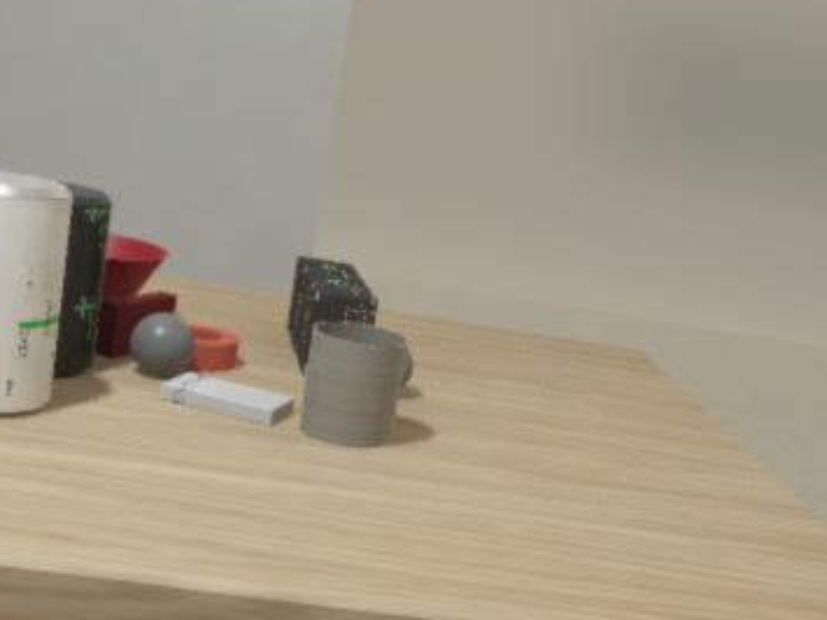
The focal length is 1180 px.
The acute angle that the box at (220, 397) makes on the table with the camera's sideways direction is 16 degrees.
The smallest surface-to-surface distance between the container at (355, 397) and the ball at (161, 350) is 4 in.
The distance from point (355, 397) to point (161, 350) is 6 in.
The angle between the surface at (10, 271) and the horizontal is 90 degrees.
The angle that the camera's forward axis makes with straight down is 79 degrees.
